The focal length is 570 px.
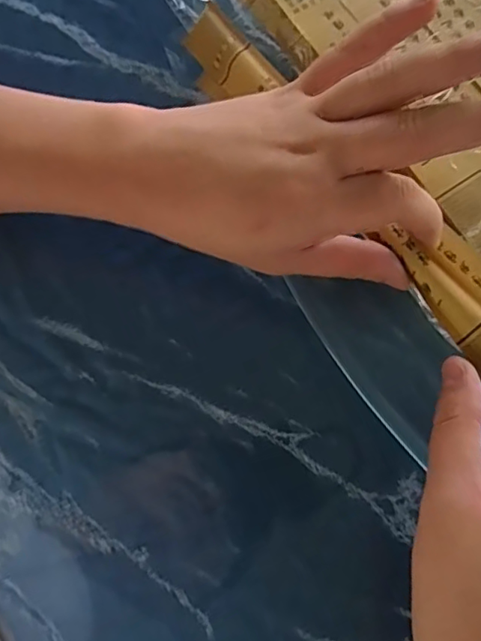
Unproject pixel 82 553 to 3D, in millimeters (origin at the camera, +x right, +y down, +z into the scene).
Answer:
(-81, 120, 308)

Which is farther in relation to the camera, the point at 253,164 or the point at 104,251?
the point at 104,251

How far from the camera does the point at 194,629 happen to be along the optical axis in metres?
0.297

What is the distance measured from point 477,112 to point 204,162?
0.357 ft

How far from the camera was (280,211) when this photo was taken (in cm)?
22.6

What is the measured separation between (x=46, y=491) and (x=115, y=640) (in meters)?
0.083

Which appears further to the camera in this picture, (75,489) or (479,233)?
(75,489)

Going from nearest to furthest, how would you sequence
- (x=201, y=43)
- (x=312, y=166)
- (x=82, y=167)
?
(x=312, y=166) → (x=82, y=167) → (x=201, y=43)

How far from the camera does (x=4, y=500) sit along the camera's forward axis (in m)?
0.317

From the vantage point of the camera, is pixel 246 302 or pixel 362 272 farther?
pixel 246 302

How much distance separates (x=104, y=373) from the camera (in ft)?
1.073

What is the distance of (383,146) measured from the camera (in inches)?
8.32

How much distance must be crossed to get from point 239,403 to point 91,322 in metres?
0.097

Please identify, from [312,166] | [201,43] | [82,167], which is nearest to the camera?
[312,166]

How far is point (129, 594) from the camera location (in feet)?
0.992

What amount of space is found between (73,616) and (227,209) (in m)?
0.221

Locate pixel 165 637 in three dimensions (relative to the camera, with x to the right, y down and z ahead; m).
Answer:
(-0.037, 0.160, 0.298)

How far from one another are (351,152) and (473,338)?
101mm

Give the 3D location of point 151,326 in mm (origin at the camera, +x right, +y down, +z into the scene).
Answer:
(-50, 3, 332)

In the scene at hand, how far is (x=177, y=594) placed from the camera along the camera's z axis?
301 millimetres

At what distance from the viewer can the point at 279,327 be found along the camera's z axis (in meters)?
0.327

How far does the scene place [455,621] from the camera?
202 mm

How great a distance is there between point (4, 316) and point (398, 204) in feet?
0.770
